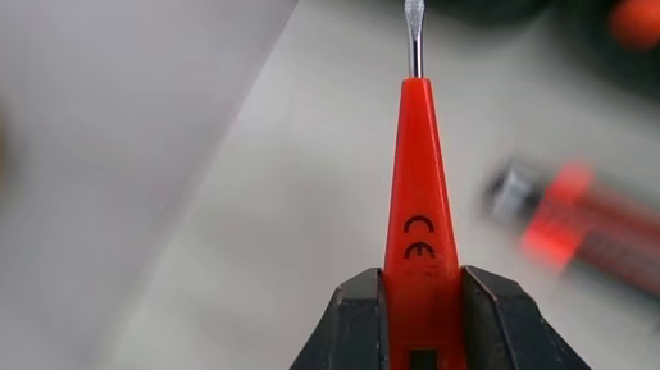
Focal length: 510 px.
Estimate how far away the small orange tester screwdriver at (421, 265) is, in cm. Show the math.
Physical size ≈ 1.4 cm
Edge pixels: (384, 266), (457, 265)
Size in pixels = √((457 − 384)² + (266 − 265)²) = 73 px
Depth = focal length × physical size / size in pixels = 510 × 1.4 / 73 = 9.8 cm
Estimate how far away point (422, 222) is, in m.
0.098
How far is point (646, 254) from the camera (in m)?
0.155
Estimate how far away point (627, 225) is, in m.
0.158
